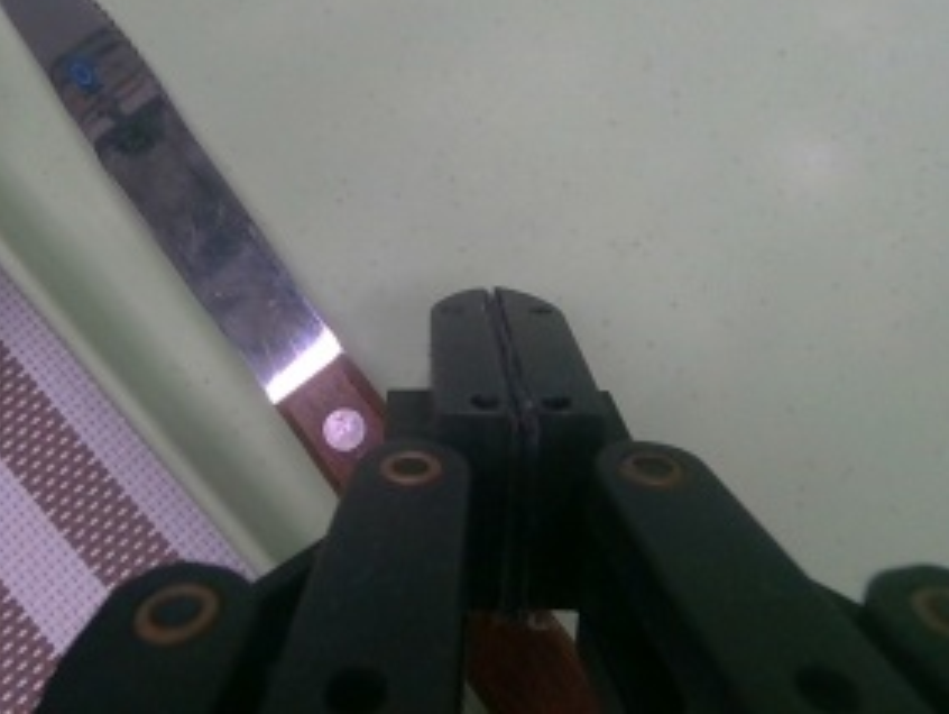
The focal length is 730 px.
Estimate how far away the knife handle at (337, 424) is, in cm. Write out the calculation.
Actual size ≈ 1.3 cm
Endpoints: (307, 448), (376, 394)
Size in pixels = √((376 − 307)² + (448 − 394)²) = 88 px
Distance from the camera = focal length × actual size ÷ size in pixels = 730 × 1.3 ÷ 88 = 10.8 cm
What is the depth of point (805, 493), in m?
0.109
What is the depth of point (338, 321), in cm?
11.4
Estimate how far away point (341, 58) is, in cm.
12.3
